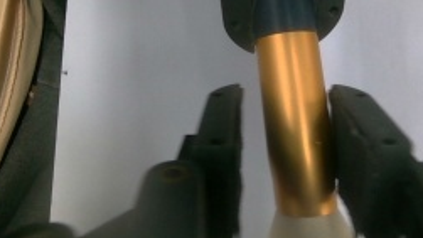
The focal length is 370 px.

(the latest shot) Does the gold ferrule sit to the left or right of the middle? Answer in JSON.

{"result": "right"}

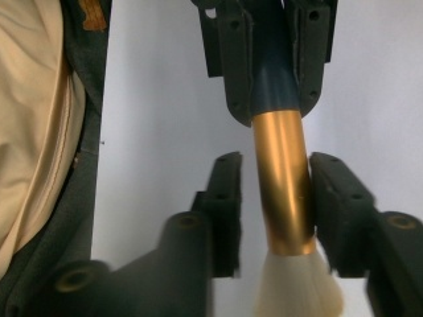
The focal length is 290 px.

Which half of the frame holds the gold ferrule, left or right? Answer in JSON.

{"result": "right"}

